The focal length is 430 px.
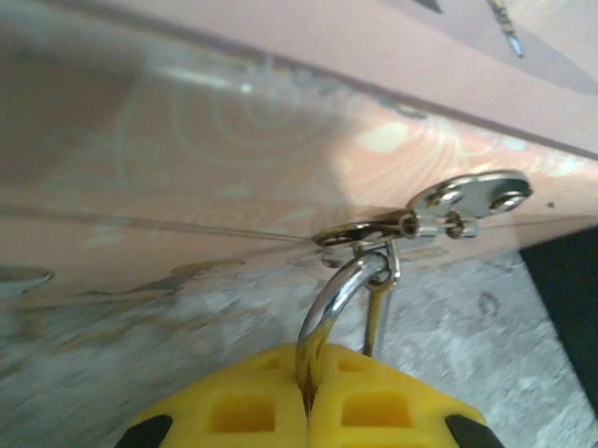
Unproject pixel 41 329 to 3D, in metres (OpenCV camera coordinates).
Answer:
(-0.054, 0.022, 0.090)

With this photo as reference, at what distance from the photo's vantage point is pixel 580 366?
209mm

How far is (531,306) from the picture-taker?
0.209 meters

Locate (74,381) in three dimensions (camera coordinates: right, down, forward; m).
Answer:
(-0.047, 0.033, 0.090)

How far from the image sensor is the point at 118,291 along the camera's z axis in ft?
0.298

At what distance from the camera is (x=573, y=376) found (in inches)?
8.28

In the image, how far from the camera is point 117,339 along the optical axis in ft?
0.321

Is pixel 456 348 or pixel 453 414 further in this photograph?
pixel 456 348

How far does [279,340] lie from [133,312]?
0.041 m

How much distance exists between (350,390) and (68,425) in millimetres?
59

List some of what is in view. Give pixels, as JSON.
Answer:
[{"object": "hasp", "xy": [460, 201]}]

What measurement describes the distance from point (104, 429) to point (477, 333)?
0.143m

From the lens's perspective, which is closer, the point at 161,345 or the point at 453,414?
the point at 453,414

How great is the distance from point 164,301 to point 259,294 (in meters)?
0.028

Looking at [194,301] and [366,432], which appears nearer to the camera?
[366,432]

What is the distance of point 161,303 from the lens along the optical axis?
0.106 metres

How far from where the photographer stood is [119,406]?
9.4cm

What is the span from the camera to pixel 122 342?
98mm
